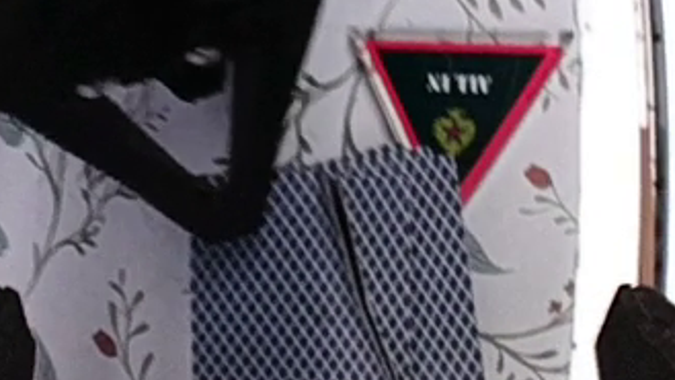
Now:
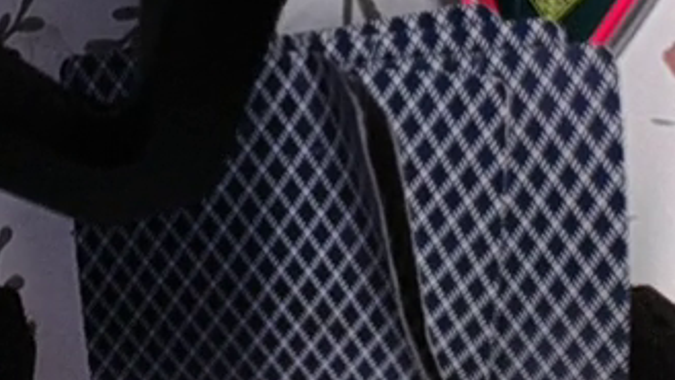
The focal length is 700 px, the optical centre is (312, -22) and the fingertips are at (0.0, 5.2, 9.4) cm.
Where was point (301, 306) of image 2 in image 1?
[311, 306]
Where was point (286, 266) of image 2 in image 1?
[304, 284]
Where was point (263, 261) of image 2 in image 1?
[292, 282]
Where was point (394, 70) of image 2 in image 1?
[357, 178]
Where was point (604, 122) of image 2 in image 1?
[453, 196]
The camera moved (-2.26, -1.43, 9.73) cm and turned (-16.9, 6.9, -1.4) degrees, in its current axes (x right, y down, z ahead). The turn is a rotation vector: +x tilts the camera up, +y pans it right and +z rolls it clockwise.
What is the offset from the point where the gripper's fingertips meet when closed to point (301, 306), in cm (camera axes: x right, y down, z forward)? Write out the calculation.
Same point in image 1: (311, 306)
Lens distortion: large, but it has little effect on this depth
With the camera's turn undone = (311, 306) rotated by (16.9, -6.9, 1.4) degrees = (224, 79)
Disparity in y = 79 − 306 = -227 px
Pixels from centre = 79 − (-22) = 101 px
Depth = (focal length × move down − pixels from centre × move ahead) / disparity = (700 × (-1.43) − 101 × 9.73) / (-227) = (-1001 − 982.73) / (-227) = -1983.73 / (-227) = 8.7 cm
Right of the camera ≈ -0.1 cm
Down from the camera ≈ 4.4 cm
Offset = (right, down, depth) − fingertips = (-0.1, 4.4, 8.7) − (0.0, 5.2, 9.4) = (-0.1, -0.8, -0.7) cm
Would the fingertips close on that exact spot? yes
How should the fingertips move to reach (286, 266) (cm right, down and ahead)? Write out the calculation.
Same point in image 1: (304, 284)
Lens distortion: too large to triangulate
Depth ≈ 9.3 cm
Right of the camera ≈ -0.4 cm
Down from the camera ≈ 4.0 cm
Offset = (right, down, depth) − fingertips = (-0.4, 4.0, 9.3) − (0.0, 5.2, 9.4) = (-0.4, -1.2, -0.1) cm
Would the fingertips close on that exact spot? maybe
